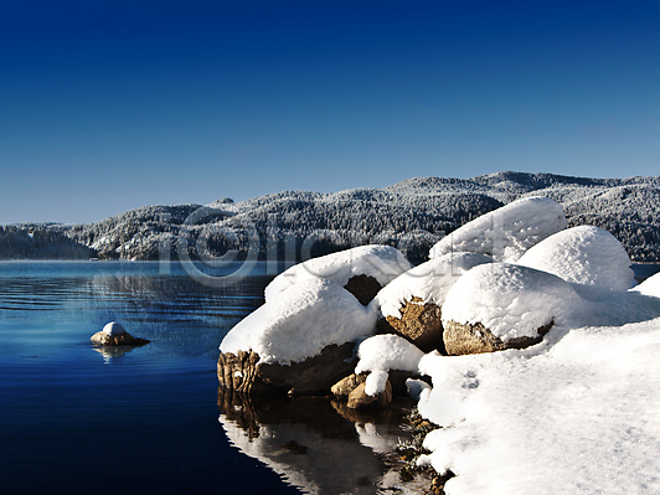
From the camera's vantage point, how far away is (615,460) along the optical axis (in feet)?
20.4

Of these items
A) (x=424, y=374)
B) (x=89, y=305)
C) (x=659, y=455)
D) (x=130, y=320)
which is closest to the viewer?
(x=659, y=455)

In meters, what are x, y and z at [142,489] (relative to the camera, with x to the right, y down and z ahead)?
(-3.01, 3.88, 8.03)

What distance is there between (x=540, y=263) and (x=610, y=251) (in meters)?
2.06

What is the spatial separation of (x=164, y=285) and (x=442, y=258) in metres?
55.6

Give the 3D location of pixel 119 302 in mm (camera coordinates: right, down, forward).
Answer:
(-18202, 4738, 43388)

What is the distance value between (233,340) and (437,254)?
729 centimetres

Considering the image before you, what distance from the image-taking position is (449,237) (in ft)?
56.3

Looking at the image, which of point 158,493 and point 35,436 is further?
point 35,436

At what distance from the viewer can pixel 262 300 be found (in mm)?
41104

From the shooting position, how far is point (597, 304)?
11.6 metres

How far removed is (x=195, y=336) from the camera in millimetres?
24362

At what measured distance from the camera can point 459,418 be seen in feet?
29.3

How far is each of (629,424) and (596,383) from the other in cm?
151

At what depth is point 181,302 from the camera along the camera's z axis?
42721 mm

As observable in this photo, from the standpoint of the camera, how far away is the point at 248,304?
38.9 meters

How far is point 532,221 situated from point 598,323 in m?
7.15

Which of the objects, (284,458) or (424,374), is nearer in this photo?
(284,458)

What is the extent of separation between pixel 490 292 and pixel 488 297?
123 millimetres

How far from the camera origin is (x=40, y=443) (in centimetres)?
1004

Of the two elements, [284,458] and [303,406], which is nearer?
[284,458]

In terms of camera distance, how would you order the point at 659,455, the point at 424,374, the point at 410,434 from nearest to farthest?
1. the point at 659,455
2. the point at 410,434
3. the point at 424,374

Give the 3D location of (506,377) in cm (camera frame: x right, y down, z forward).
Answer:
(340, 251, 958)
